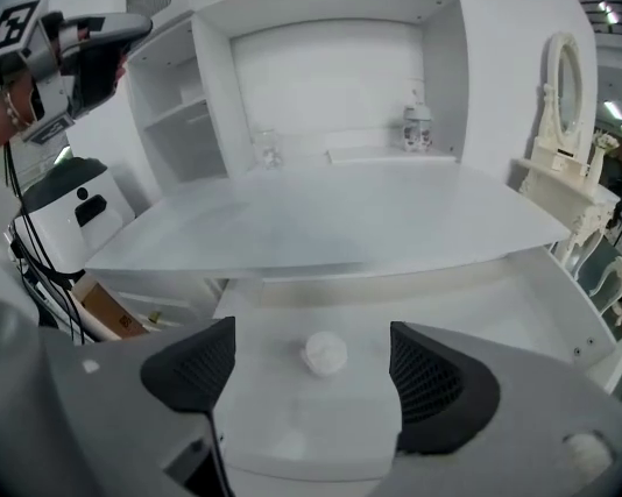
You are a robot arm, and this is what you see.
In three-dimensional space, how far apart are pixel (297, 400) and pixel (232, 133)?
(1) 642 millimetres
(2) 1025 millimetres
(3) 252 millimetres
(4) 403 millimetres
Answer:
(1)
I'm wondering how far pixel (221, 125) is from pixel (338, 170).
(1) 344 millimetres
(2) 161 millimetres
Answer:
(1)
In three-dimensional space, how far apart are pixel (242, 161) and pixel (230, 103)?
(1) 193 millimetres
(2) 397 millimetres
Answer:
(1)
Depth estimate for pixel (230, 103), please.
(1) 761 millimetres
(2) 2612 millimetres
(3) 1410 millimetres
(4) 411 millimetres
Answer:
(4)
What's the distance from my viewpoint to pixel (242, 161)?
(1) 1123 millimetres
(2) 5146 millimetres
(3) 2404 millimetres
(4) 525 millimetres
Answer:
(4)
camera distance: pixel (297, 400) less than pixel (464, 258)?
(1) Yes
(2) No
Answer:
(2)
which of pixel (232, 133) and pixel (221, 125) does the camera see from farther away
(1) pixel (232, 133)
(2) pixel (221, 125)
Answer:
(1)
how about pixel (338, 170), is it farther than 200 millimetres from the camera
(1) Yes
(2) No
Answer:
(1)
